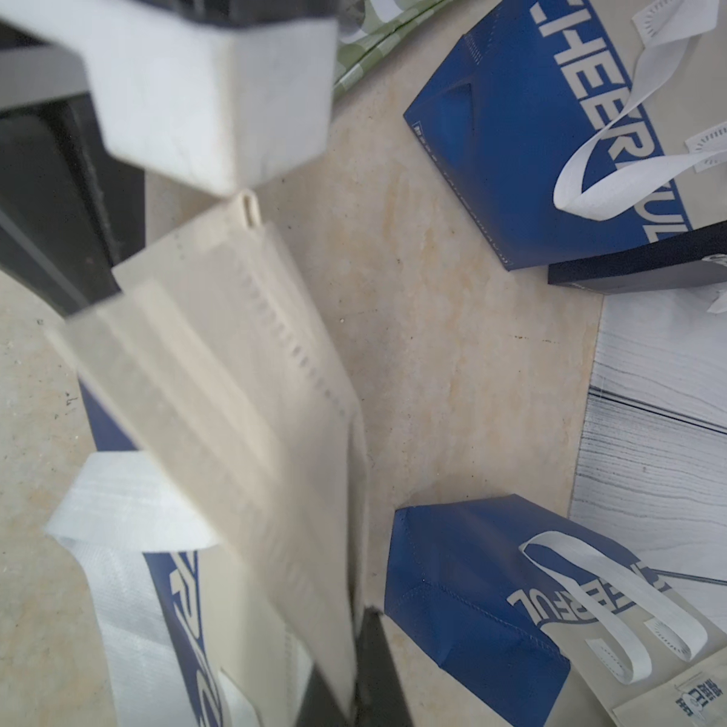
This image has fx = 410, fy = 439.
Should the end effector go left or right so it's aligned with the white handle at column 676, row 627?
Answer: right
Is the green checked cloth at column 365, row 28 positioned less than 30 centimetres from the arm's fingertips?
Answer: no
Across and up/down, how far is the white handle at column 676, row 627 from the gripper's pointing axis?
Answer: 9.5 inches to the right and 8.0 inches down
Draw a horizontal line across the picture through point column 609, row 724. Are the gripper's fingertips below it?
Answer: no
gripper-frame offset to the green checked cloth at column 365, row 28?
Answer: 0.2 inches to the right, 7.2 inches up and 14.2 inches forward
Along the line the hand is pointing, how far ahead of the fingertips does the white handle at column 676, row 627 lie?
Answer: 5.5 inches
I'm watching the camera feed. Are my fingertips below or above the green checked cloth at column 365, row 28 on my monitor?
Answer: below
